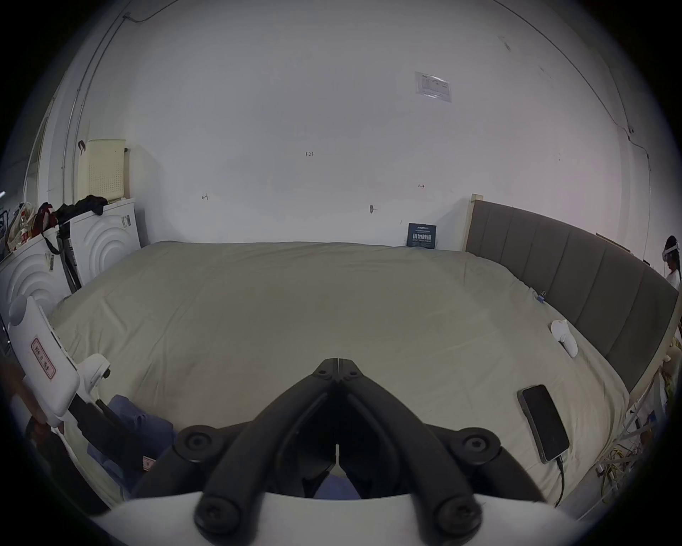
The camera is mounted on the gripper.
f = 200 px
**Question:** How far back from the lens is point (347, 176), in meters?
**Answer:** 0.976 meters.

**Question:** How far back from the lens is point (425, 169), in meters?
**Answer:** 0.954 meters.

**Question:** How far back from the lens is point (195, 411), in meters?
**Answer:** 0.205 meters.

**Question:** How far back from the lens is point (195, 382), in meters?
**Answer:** 0.250 meters.

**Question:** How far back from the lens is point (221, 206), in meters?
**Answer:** 1.009 meters.

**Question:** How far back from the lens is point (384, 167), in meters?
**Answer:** 0.957 meters.

